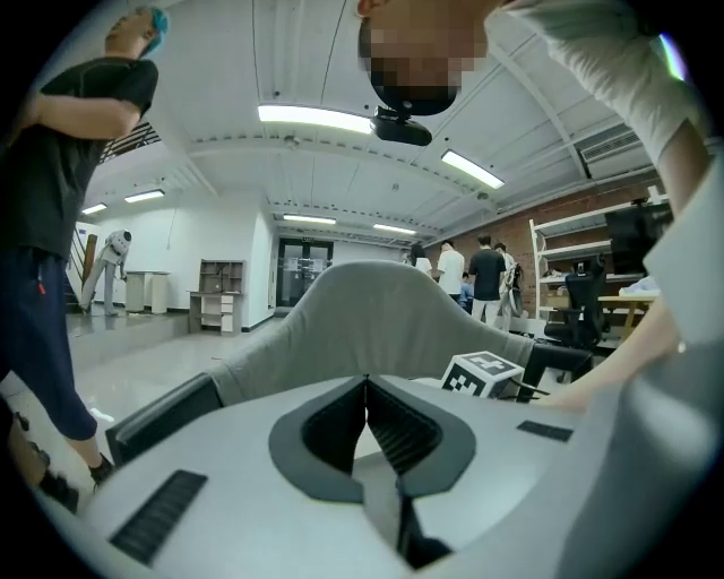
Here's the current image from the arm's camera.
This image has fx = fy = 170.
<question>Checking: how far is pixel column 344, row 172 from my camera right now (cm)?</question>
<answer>260.9 centimeters</answer>
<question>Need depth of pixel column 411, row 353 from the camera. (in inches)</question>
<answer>13.0 inches</answer>
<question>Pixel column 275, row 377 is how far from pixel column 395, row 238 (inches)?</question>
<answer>188.6 inches</answer>
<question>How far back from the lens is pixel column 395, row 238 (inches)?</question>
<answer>180.8 inches</answer>
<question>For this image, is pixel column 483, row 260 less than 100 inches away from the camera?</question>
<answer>Yes</answer>
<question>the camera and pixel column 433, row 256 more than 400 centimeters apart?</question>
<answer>Yes</answer>
